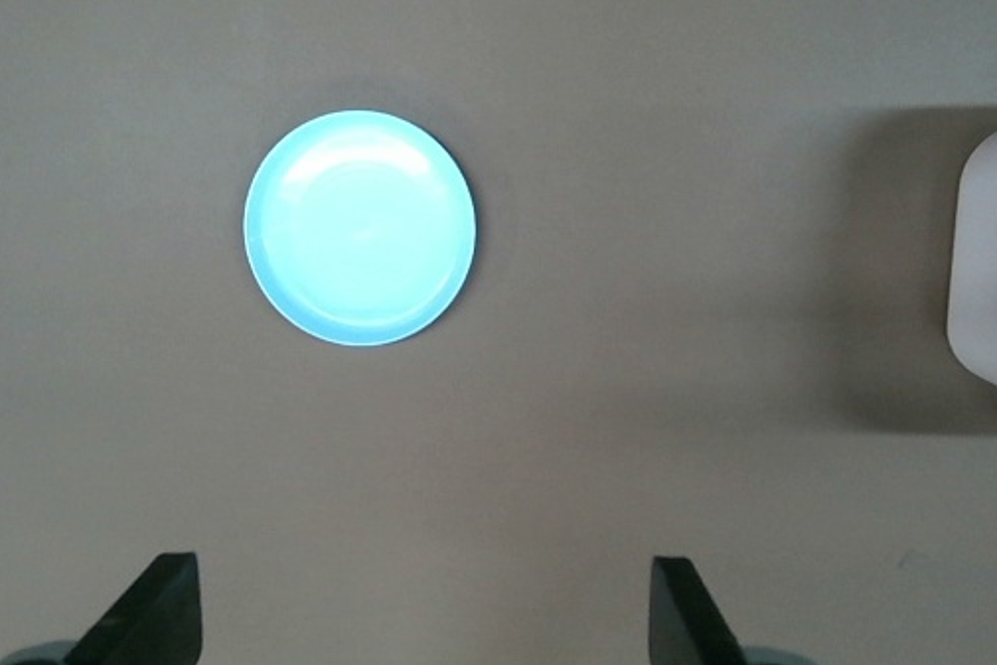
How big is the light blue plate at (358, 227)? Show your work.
Real span ≈ 18.5 cm
Edges: (360, 111), (360, 344)
Apparent span = 344 − 111 = 233 px
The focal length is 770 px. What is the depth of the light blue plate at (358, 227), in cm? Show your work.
Depth = focal length × real span ÷ apparent span = 770 × 18.5 ÷ 233 = 61.1 cm
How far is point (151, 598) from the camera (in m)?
0.13
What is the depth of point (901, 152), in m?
0.59
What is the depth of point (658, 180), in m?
0.60
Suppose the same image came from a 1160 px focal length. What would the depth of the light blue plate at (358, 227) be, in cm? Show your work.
Depth = focal length × real span ÷ apparent span = 1160 × 18.5 ÷ 233 = 92.1 cm
